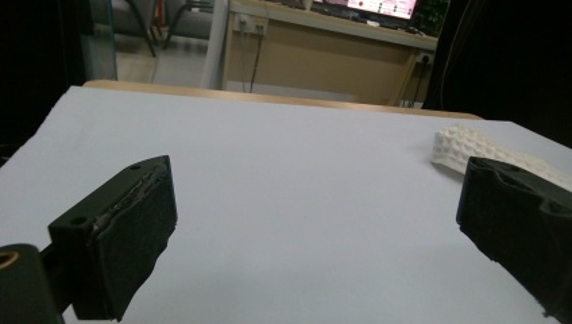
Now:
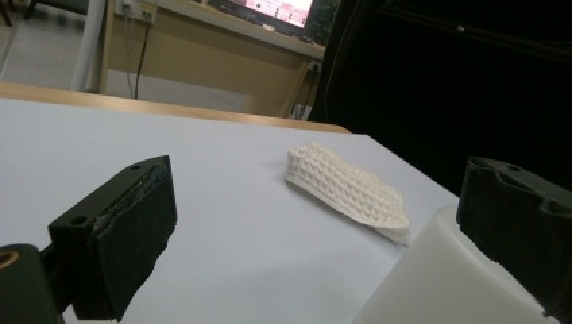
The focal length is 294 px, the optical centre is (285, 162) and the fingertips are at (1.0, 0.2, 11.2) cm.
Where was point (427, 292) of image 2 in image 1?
out of view
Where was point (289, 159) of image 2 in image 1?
[436, 141]
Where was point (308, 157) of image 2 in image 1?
[460, 137]
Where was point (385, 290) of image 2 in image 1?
out of view
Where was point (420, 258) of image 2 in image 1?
out of view
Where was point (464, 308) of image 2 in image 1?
out of view
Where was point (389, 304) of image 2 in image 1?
out of view
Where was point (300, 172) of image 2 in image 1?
[452, 153]
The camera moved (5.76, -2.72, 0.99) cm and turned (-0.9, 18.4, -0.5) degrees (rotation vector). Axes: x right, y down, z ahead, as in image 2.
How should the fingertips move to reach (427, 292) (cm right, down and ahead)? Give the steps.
Match in image 1: out of view, so can't triangulate
Estimated depth ≈ 15.7 cm
Right of the camera = (x − centre x) × depth ÷ focal length = (427 − 285) × 15.7 ÷ 294 = 7.6 cm
Down from the camera = (y − centre y) × depth ÷ focal length = (292 − 162) × 15.7 ÷ 294 = 6.9 cm
From the fingertips = (right, down, depth) − fingertips = (7.6, 6.9, 15.7) − (1.0, 0.2, 11.2) = (6.6, 6.7, 4.5) cm
Is that point where the fingertips would close? no
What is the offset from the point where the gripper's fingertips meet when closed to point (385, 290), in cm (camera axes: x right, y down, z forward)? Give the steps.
Match in image 1: out of view, so can't triangulate
Estimated depth ≈ 18.5 cm
Right of the camera = (x − centre x) × depth ÷ focal length = (385 − 285) × 18.5 ÷ 294 = 6.3 cm
Down from the camera = (y − centre y) × depth ÷ focal length = (290 − 162) × 18.5 ÷ 294 = 8.1 cm
From the fingertips = (right, down, depth) − fingertips = (6.3, 8.1, 18.5) − (1.0, 0.2, 11.2) = (5.3, 7.9, 7.3) cm
Is that point where the fingertips would close? no
